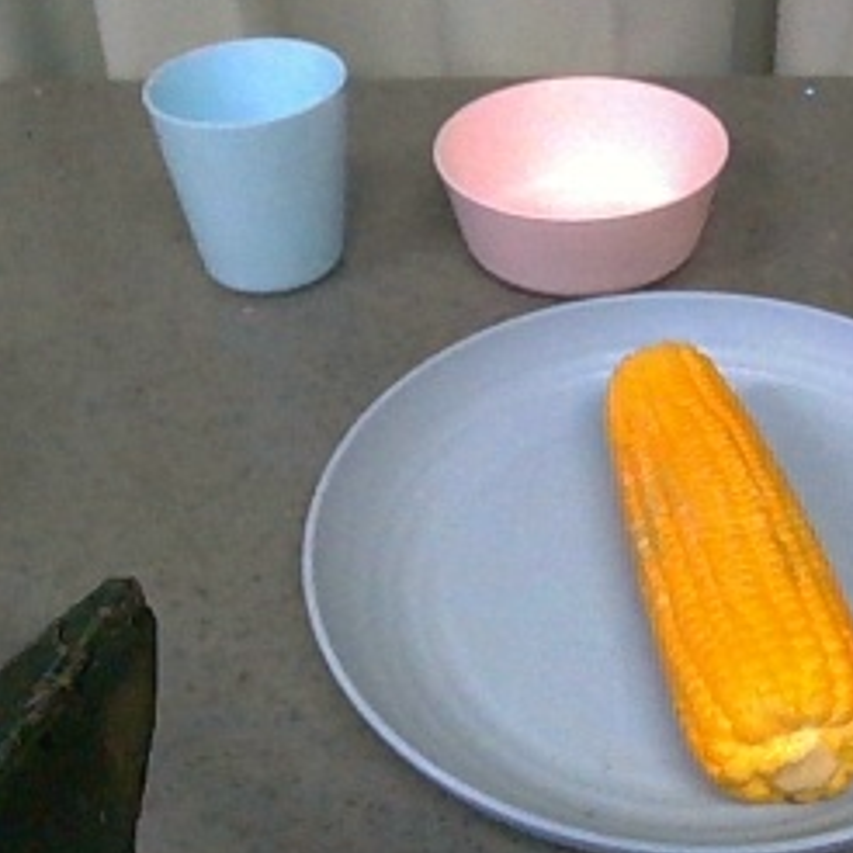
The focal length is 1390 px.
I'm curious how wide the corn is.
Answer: 4.8 centimetres.
